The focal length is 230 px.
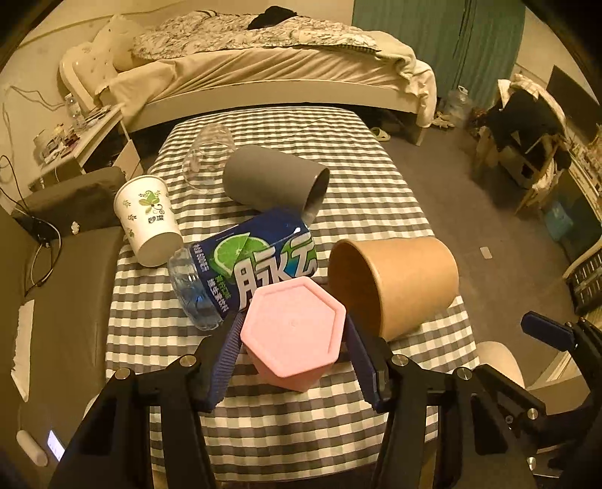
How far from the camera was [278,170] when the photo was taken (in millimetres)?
209

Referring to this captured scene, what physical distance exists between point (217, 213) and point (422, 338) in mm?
264

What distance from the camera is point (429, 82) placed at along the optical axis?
0.896 metres

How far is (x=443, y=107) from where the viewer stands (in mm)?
1774

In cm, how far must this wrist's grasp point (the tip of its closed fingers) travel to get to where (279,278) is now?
4.0

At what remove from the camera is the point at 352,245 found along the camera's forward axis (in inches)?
6.05

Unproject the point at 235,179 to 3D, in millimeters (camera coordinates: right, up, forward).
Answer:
(-59, 81, 225)

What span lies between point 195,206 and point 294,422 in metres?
0.259

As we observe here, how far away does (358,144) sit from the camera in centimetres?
35.2

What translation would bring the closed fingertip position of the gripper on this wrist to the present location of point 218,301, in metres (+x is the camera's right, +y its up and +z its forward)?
(-0.049, 0.006, 0.017)

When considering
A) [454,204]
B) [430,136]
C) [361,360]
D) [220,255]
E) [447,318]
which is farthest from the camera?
[430,136]

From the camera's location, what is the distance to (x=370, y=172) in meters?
0.313

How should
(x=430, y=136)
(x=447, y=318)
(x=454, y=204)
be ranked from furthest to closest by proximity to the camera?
1. (x=430, y=136)
2. (x=454, y=204)
3. (x=447, y=318)

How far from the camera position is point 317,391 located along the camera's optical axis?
6.68 inches

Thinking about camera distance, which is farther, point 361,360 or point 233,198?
point 233,198

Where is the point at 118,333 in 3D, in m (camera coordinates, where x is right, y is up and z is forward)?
(-0.180, -0.078, 0.181)

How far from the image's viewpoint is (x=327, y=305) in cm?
11.5

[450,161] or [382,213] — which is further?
[450,161]

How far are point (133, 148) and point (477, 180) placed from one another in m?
2.224

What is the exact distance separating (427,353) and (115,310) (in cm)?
32.6

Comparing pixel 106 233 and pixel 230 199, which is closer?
pixel 230 199

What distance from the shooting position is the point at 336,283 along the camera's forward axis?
19.9 cm

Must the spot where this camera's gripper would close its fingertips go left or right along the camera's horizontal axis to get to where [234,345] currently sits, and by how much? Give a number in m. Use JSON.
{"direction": "left", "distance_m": 0.027}

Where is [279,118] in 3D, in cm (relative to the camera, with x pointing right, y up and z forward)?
(-2.5, 27.0, 39.0)

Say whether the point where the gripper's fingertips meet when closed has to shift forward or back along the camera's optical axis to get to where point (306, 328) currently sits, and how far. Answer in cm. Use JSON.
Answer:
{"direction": "back", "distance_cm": 2.3}

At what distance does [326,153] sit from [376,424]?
0.357 m

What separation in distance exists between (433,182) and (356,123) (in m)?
1.026
